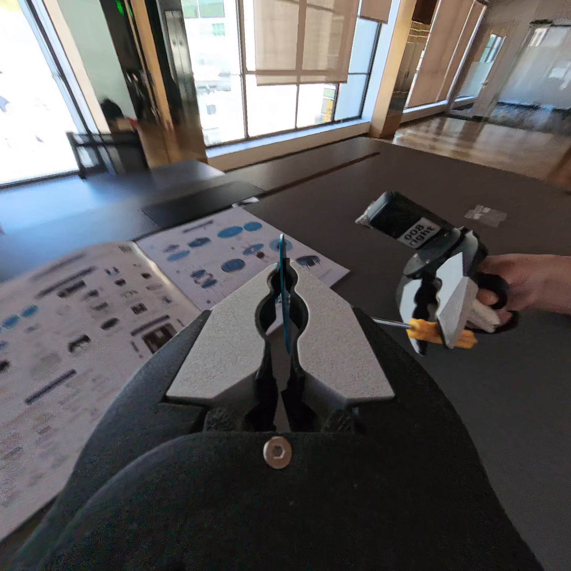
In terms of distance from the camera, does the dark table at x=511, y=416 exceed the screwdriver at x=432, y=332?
yes
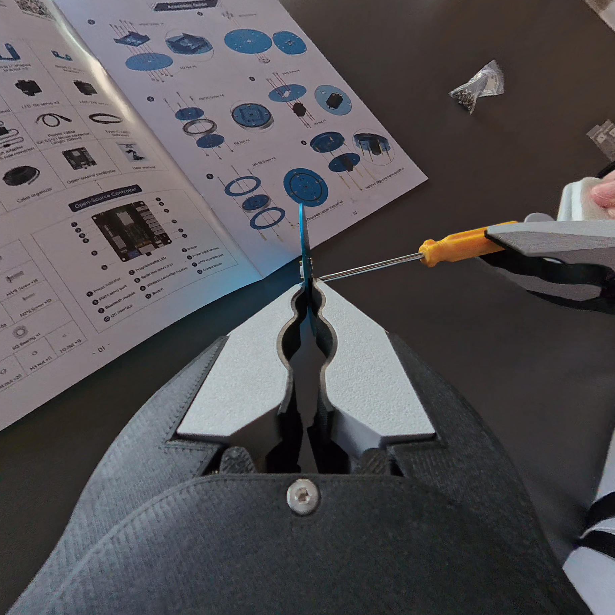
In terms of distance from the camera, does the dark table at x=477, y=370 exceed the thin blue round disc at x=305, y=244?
yes
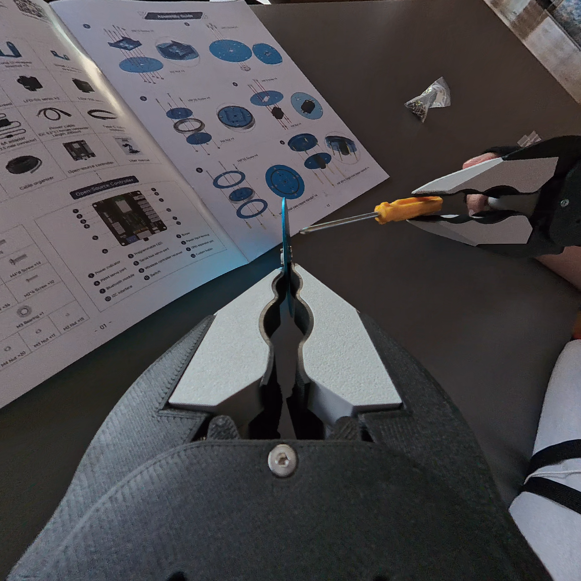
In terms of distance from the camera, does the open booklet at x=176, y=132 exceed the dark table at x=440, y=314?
no
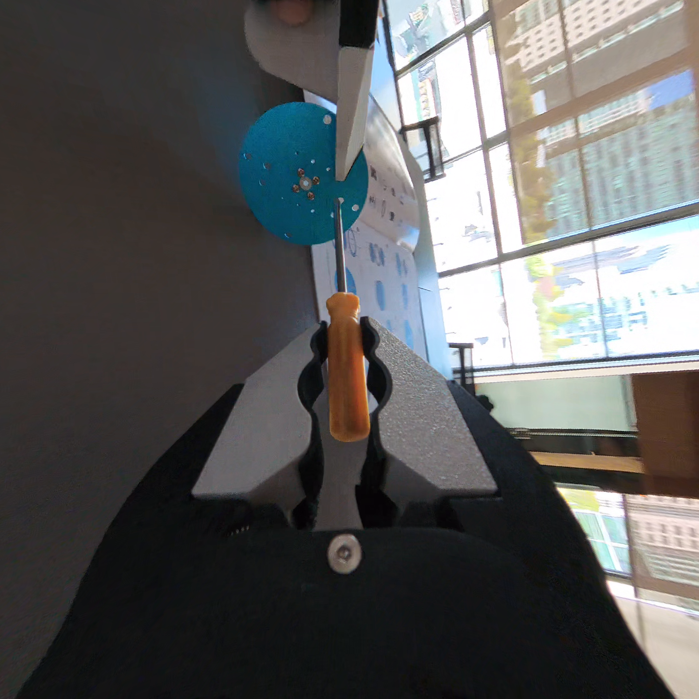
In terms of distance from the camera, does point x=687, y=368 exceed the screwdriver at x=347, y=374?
yes
